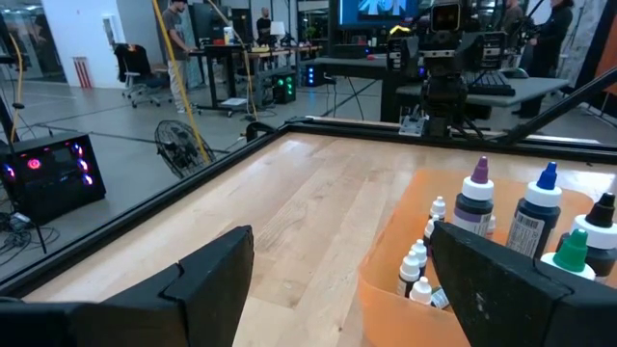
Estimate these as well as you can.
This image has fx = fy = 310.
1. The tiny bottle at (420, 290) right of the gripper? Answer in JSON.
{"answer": true}
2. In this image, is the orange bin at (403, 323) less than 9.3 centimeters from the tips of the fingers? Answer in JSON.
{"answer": false}
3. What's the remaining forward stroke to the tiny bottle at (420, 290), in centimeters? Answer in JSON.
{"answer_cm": 11.1}
